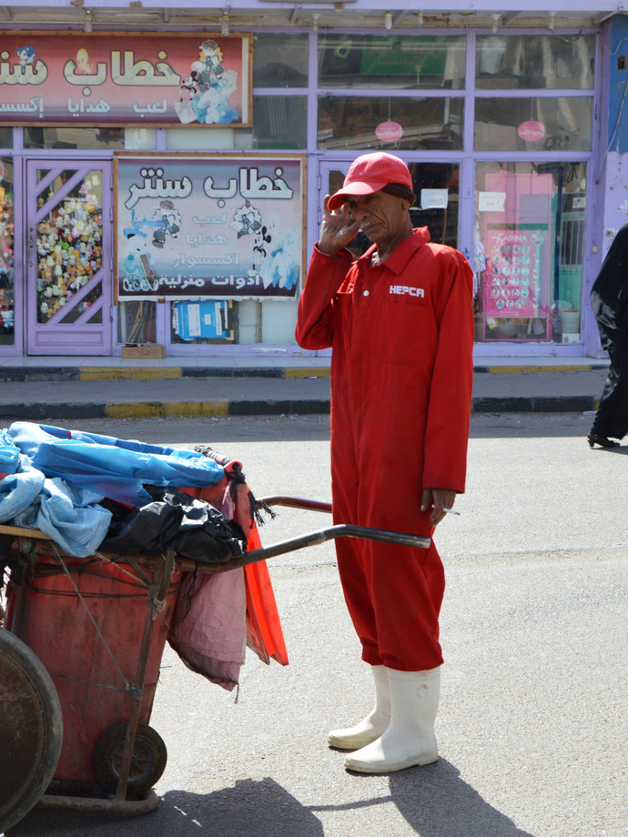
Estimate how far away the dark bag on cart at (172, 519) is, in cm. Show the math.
Edge pixels: (110, 524), (245, 537)
Physical span ≈ 36.1 cm
Span in the image = sqrt((245 - 110)^2 + (537 - 524)^2) = 136 px
Focal length ≈ 1240 px
Depth = focal length * physical span / span in the image = 1240 * 36.1 / 136 = 329.1 cm
